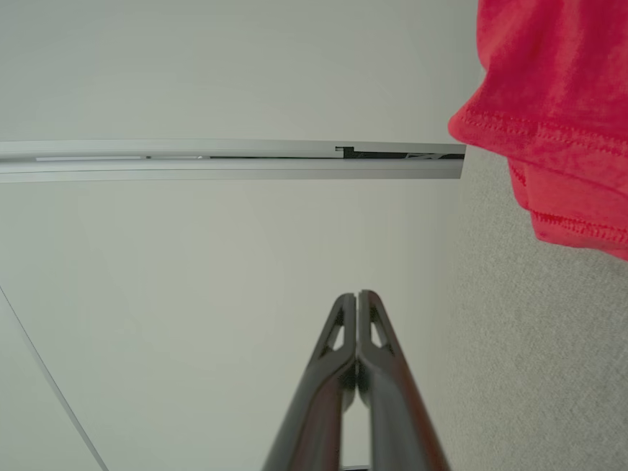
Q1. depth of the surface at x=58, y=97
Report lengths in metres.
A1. The depth is 0.652 m.

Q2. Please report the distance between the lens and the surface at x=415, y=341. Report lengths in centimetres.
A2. Depth: 82.2 cm.

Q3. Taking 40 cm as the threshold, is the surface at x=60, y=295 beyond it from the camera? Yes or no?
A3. yes

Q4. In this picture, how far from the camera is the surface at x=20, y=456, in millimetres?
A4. About 1041 mm from the camera.

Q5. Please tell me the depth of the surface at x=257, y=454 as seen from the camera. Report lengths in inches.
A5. It's 40.5 in away.

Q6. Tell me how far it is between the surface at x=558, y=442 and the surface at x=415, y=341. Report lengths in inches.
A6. ~24.4 in

